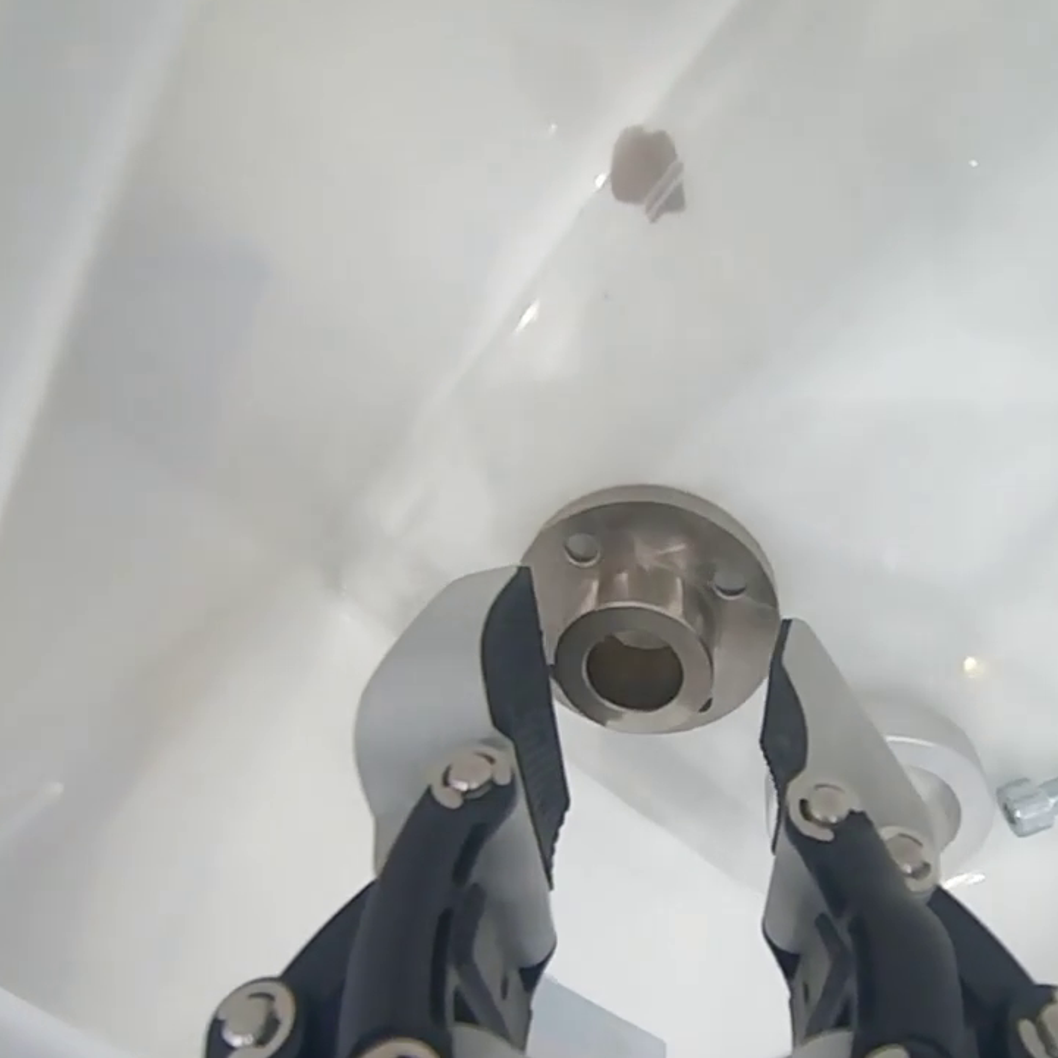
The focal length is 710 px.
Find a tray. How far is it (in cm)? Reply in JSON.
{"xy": [1008, 298], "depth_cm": 11.5}
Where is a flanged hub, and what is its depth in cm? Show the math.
Location: (641, 553)
Edges: (623, 488), (691, 728)
Span in pixels = √((691 − 623)² + (728 − 488)²) = 249 px
Actual span ≈ 4.8 cm
Distance = focal length × actual span / span in pixels = 710 × 4.8 / 249 = 13.7 cm
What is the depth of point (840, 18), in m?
0.097
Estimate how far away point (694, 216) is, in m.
0.113
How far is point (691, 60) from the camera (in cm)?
10.0
